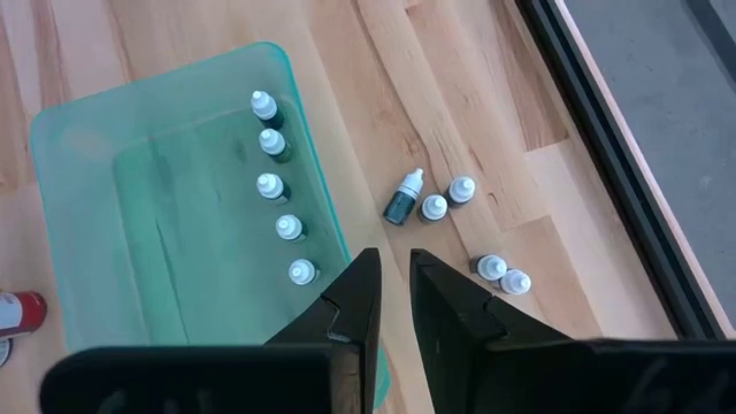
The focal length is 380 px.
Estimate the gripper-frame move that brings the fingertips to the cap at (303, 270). 5.4cm to the left, 7.8cm down, 13.0cm forward
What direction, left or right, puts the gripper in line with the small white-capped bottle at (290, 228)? left
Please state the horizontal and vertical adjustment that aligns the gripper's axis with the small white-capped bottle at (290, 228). 6.4cm to the left, 5.3cm down
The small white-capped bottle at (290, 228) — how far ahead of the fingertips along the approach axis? 14.6cm
